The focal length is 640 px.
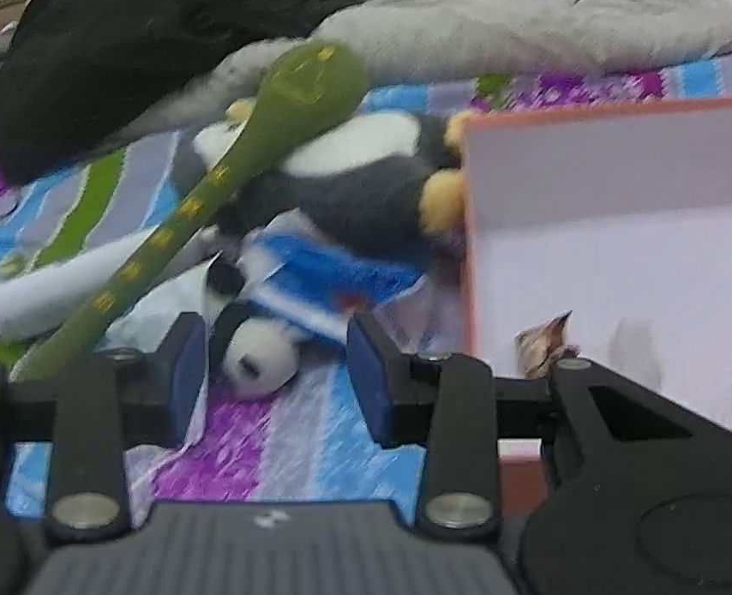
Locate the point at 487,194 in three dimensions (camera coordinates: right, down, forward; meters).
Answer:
(0.111, -0.091, 0.568)

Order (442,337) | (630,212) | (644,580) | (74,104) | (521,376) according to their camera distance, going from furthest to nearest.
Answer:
(74,104) > (630,212) > (442,337) > (521,376) > (644,580)

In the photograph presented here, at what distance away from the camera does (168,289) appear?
0.486 meters

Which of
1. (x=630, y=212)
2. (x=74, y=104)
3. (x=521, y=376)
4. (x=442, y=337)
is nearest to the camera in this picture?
(x=521, y=376)

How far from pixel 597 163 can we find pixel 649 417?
49.9cm

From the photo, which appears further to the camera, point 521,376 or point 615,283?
point 615,283

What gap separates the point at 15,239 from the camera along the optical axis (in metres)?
0.661

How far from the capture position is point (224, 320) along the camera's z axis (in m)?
0.472

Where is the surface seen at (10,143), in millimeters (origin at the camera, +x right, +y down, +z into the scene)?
(-476, -195, 742)

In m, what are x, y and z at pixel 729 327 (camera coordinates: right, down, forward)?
(0.294, 0.037, 0.455)

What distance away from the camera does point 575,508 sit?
6.7cm

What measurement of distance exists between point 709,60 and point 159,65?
0.738 metres

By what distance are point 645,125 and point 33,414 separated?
54.5 centimetres

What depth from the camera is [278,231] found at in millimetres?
526

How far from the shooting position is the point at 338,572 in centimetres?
5.9

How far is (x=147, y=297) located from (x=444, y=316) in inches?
9.42

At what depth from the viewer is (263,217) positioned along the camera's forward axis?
1.846 feet

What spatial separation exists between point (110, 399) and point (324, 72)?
0.515 metres

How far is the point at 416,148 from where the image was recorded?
1.823 ft

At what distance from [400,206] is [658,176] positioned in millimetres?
253

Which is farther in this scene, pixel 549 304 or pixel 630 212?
pixel 630 212

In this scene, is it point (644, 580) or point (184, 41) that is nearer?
point (644, 580)

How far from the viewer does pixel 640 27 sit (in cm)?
74.8
